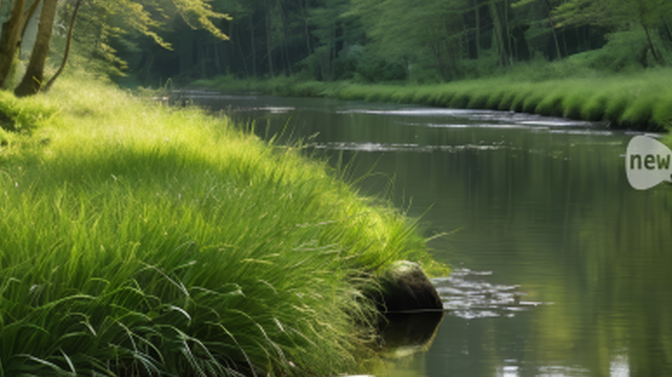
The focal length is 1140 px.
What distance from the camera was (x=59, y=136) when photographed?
40.5 feet

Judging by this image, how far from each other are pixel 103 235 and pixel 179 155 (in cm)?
408

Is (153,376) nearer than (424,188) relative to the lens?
Yes

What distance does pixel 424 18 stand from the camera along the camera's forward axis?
5123 centimetres

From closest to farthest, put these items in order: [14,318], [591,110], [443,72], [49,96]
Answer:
[14,318] < [49,96] < [591,110] < [443,72]

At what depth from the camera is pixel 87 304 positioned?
4.68m

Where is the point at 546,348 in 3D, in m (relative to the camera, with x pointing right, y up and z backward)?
(1.14, -0.87, -6.22)

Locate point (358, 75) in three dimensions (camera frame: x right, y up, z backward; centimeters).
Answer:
(125, 629, -6325)

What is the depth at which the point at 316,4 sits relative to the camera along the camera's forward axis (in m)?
74.0

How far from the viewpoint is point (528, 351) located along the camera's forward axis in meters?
6.15

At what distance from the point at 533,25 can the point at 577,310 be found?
44.6 m

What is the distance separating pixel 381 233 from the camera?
294 inches

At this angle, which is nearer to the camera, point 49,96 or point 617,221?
point 617,221

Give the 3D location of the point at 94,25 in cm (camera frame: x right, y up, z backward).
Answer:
(-697, 471, -3263)

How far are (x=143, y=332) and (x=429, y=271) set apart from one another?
149 inches

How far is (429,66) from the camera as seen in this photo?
5734cm

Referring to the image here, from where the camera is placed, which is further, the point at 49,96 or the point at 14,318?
the point at 49,96

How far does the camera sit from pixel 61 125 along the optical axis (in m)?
14.0

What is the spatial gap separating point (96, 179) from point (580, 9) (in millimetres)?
36515

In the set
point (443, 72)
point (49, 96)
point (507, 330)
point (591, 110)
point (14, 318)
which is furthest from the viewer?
point (443, 72)

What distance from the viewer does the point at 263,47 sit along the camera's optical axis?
78034 mm

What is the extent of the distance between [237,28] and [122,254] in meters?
75.5

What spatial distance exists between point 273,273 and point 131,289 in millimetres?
835
